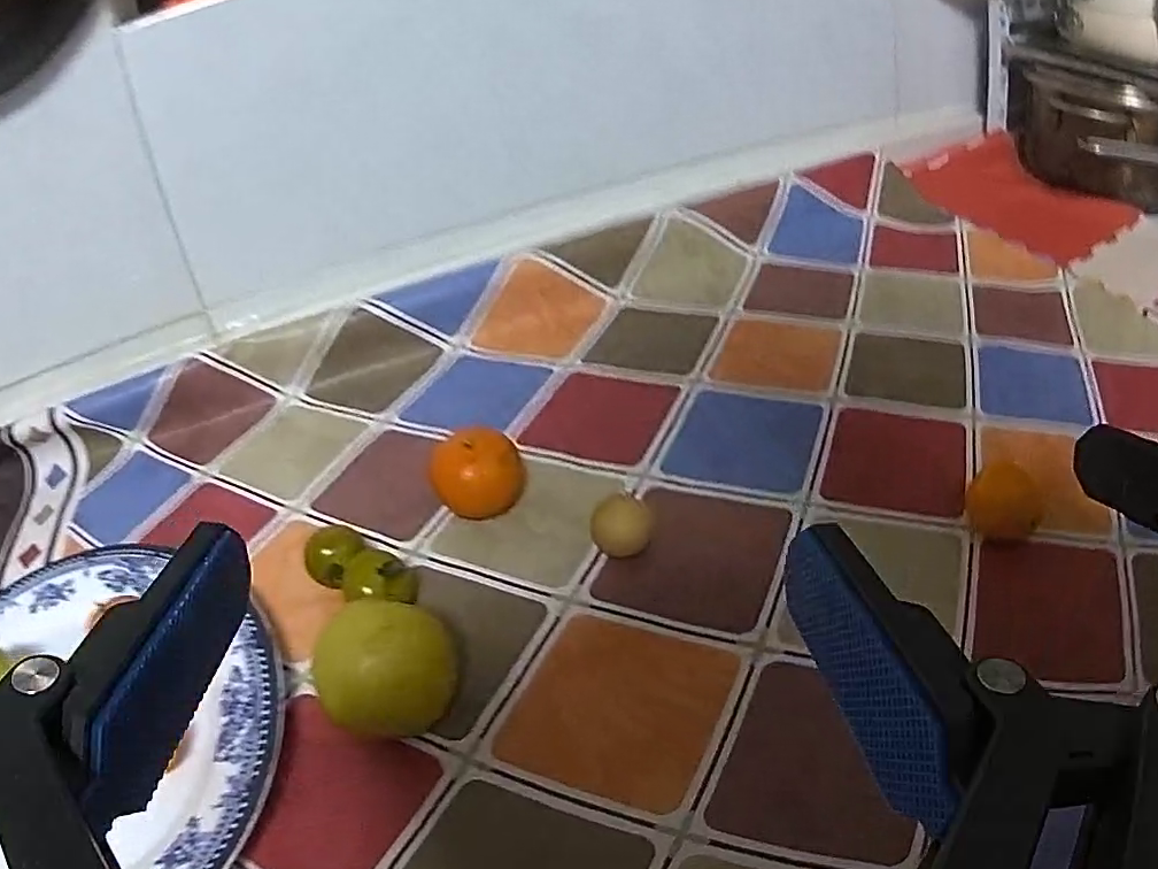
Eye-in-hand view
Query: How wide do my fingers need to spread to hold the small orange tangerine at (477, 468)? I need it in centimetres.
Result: 4.0 cm.
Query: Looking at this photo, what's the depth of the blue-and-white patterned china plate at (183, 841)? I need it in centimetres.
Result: 17.4 cm.
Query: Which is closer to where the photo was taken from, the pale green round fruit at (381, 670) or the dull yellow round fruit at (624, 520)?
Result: The pale green round fruit.
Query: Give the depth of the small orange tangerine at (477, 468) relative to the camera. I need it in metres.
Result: 0.301 m.
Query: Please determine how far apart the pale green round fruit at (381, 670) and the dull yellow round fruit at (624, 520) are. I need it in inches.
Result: 4.5 in.
